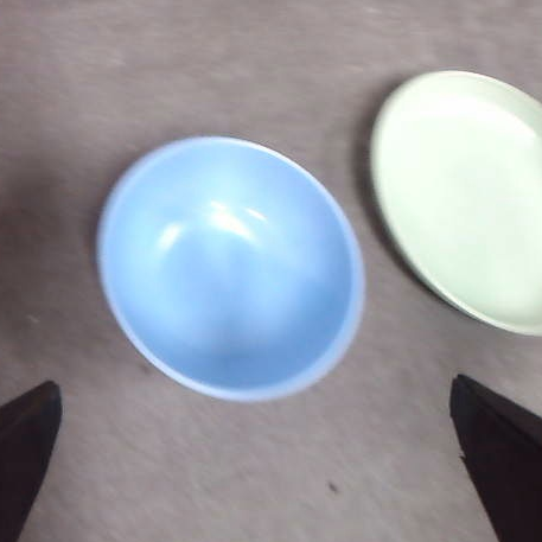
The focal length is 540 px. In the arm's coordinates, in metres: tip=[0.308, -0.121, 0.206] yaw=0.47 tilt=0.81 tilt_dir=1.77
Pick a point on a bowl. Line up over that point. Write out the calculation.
Bowl: pixel (231, 267)
Where the gripper would land: (166, 455)
Error right in the picture ≈ 0.030 m
Error up in the picture ≈ 0.103 m
Picture right, in the arm's axes = (cos(yaw), sin(yaw)) = (cos(0.47), sin(0.47)) = (0.892, 0.453)
Picture up, in the arm's axes = (-sin(yaw), cos(yaw)) = (-0.453, 0.892)
Move = error right · picture right + error up · picture up = 0.030 · (0.892, 0.453) + 0.103 · (-0.453, 0.892) = (-0.020, 0.105) m
New position = tip + move = (0.308, -0.121) + (-0.020, 0.105) = (0.288, -0.016) m
Distance to move = √((-0.020)² + 0.105²) = 0.107 m
Lined up to begin with (within 0.02 m)? 0.107 ≥ 0.02, so no
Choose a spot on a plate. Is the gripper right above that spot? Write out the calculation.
Plate: pixel (492, 203)
Where the gripper would land: (166, 455)
Error right in the picture ≈ 0.231 m
Error up in the picture ≈ 0.181 m
Picture right, in the arm's axes = (cos(yaw), sin(yaw)) = (cos(0.47), sin(0.47)) = (0.892, 0.453)
Picture up, in the arm's axes = (-sin(yaw), cos(yaw)) = (-0.453, 0.892)
Move = error right · picture right + error up · picture up = 0.231 · (0.892, 0.453) + 0.181 · (-0.453, 0.892) = (0.124, 0.266) m
New position = tip + move = (0.308, -0.121) + (0.124, 0.266) = (0.432, 0.145) m
Distance to move = √(0.124² + 0.266²) = 0.293 m
Lined up (within 0.02 m)? 0.293 ≥ 0.02, so no
